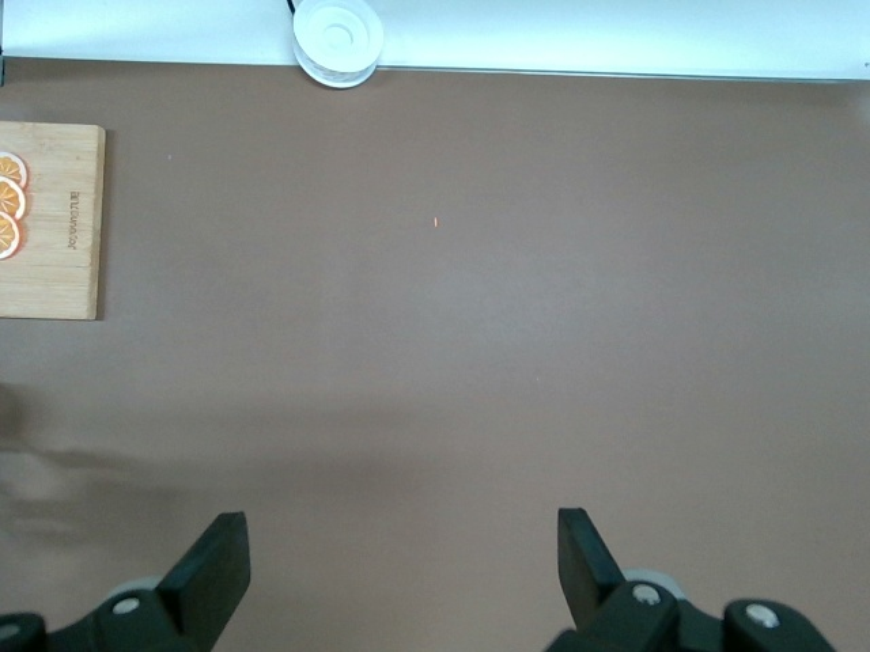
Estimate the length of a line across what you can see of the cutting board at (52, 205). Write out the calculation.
Physical size ≈ 23.5 cm
Edge pixels: (52, 124), (52, 318)
Size in pixels = 318 - 124 = 194 px
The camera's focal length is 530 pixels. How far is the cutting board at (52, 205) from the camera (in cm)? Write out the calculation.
Distance = focal length · physical size / size in pixels = 530 · 23.5 / 194 = 64.2 cm
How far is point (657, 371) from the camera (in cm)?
64.9
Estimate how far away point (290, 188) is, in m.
0.649
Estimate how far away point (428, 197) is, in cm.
65.0
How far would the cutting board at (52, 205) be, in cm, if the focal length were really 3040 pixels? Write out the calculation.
Distance = focal length · physical size / size in pixels = 3040 · 23.5 / 194 = 368.2 cm
